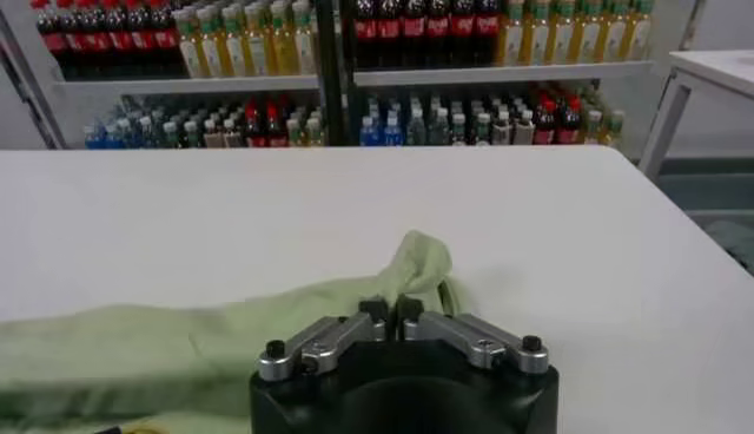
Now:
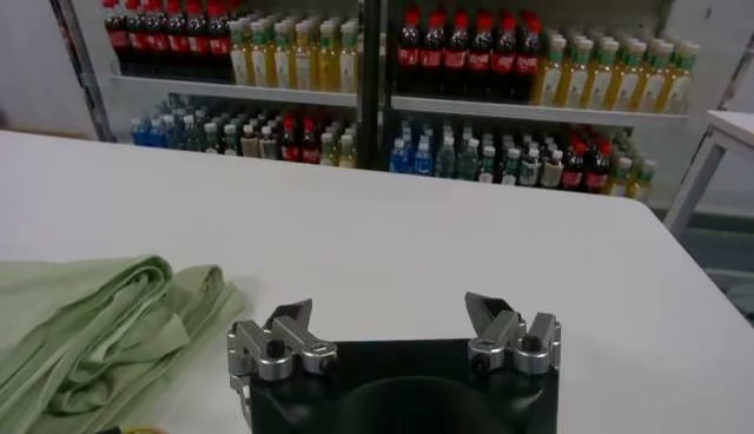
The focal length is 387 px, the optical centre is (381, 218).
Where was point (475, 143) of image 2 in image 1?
[444, 112]
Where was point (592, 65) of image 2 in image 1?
[552, 18]
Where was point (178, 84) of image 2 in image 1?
[128, 84]
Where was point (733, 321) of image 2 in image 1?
[711, 254]
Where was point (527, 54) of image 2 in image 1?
[486, 14]
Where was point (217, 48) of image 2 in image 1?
[164, 42]
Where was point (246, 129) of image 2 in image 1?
[208, 124]
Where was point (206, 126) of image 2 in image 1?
[165, 126]
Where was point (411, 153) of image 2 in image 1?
[381, 130]
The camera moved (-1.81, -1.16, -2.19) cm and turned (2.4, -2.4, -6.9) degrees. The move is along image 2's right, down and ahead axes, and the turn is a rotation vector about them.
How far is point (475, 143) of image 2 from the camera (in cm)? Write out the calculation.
Same point in image 1: (444, 112)
Lens distortion: small
Without the rotation = (444, 112) rotated by (-2.4, 2.4, 6.9) degrees = (471, 138)
Parallax in y = 138 - 143 = -5 px, too small to triangulate
Estimated depth ≈ 126.8 cm
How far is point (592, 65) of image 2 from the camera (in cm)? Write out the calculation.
Same point in image 1: (552, 18)
Lens distortion: small
Without the rotation = (552, 18) rotated by (-2.4, 2.4, 6.9) degrees = (590, 57)
Parallax in y = 57 - 65 = -8 px, too small to triangulate
Estimated depth ≈ 112.1 cm
